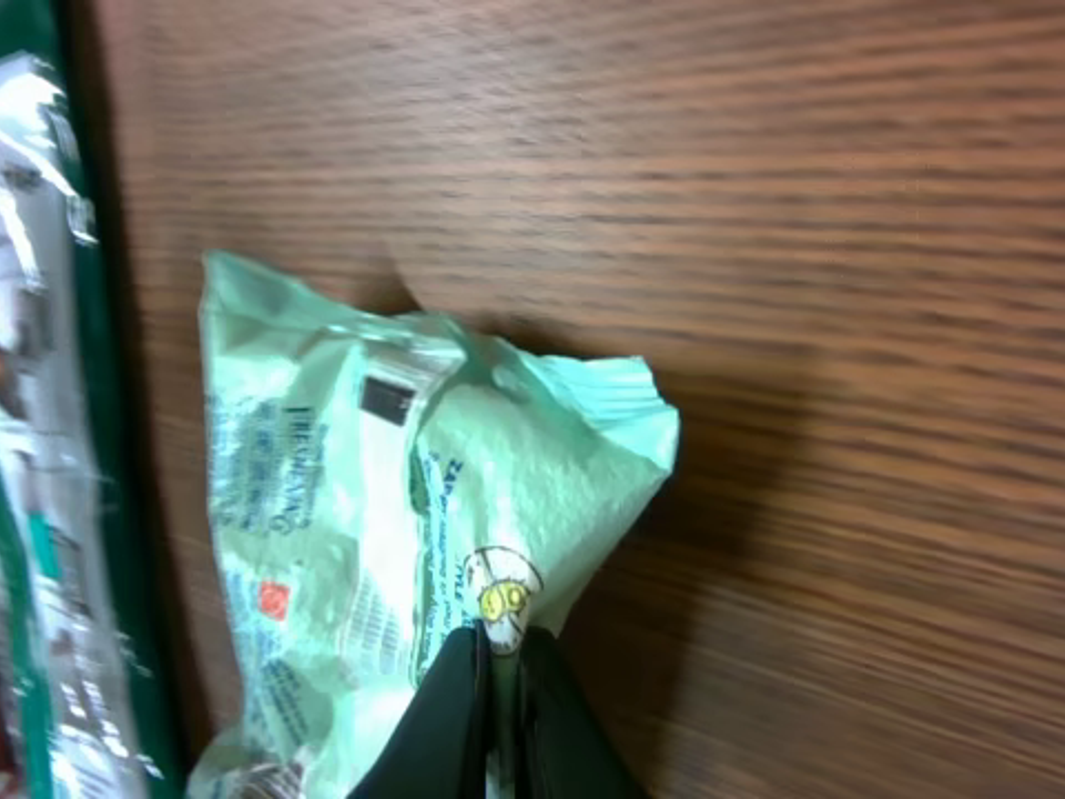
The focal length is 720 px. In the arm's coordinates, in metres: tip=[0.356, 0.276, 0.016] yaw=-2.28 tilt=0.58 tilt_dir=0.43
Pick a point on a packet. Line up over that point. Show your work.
Packet: pixel (444, 464)
Where the gripper would land: (589, 583)
Offset right in the picture ≈ -0.008 m
Offset up in the picture ≈ 0.026 m
Picture right, in the arm's axes = (cos(yaw), sin(yaw)) = (cos(-2.28), sin(-2.28)) = (-0.651, -0.759)
Picture up, in the arm's axes = (-sin(yaw), cos(yaw)) = (0.759, -0.651)
Move = offset right × picture right + offset up × picture up = -0.008 × (-0.651, -0.759) + 0.026 × (0.759, -0.651) = (0.025, -0.011) m
Goal = tip + move = (0.356, 0.276) + (0.025, -0.011) = (0.381, 0.265) m
Distance to move = √(0.025² + (-0.011)²) = 0.027 m
Lined up to begin with (within 0.02 m)? 0.027 ≥ 0.02, so no
